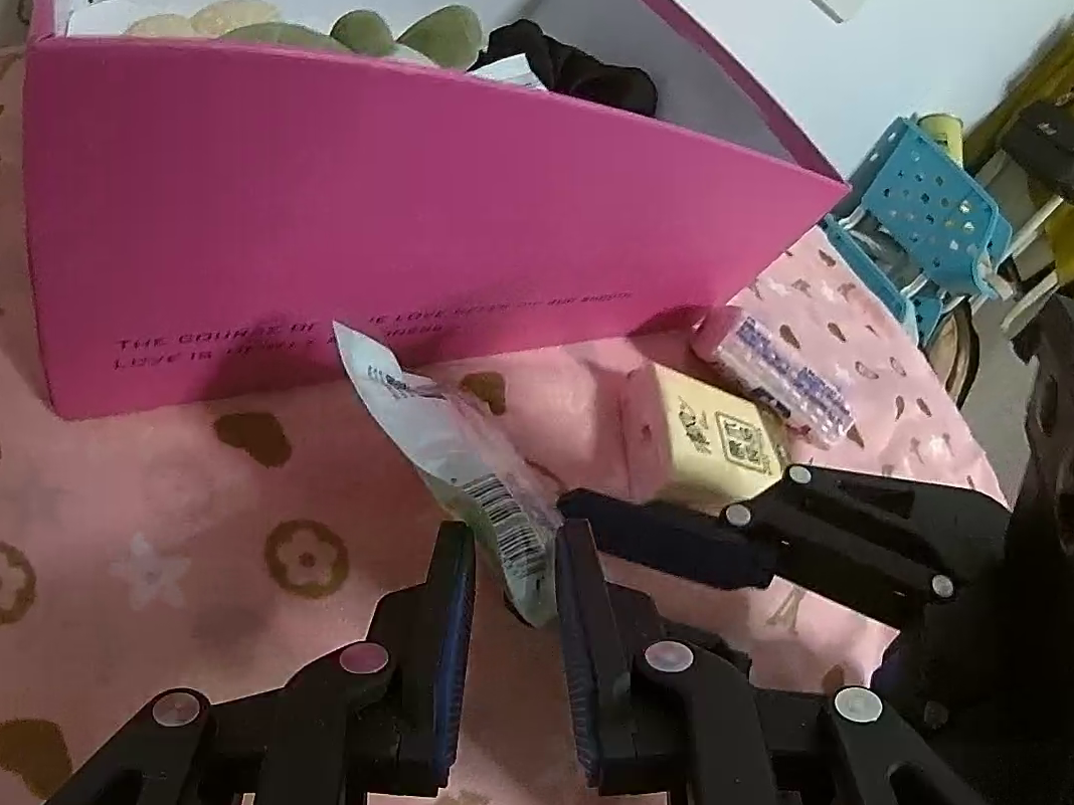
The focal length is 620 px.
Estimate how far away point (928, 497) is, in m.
0.155
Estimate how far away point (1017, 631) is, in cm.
10.8
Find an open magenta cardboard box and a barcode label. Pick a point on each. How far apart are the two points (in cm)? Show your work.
Open magenta cardboard box: at (332, 217), depth ≈ 12.0 cm
Barcode label: at (488, 492), depth ≈ 13.3 cm
Difference across the image ≈ 6.6 cm
Depth difference = 13.3 - 12.0 = 1.3 cm
Distance = sqrt(difference across the image^2 + depth difference^2) = sqrt(6.6^2 + 1.3^2) = 6.7 cm
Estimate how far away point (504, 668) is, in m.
0.151
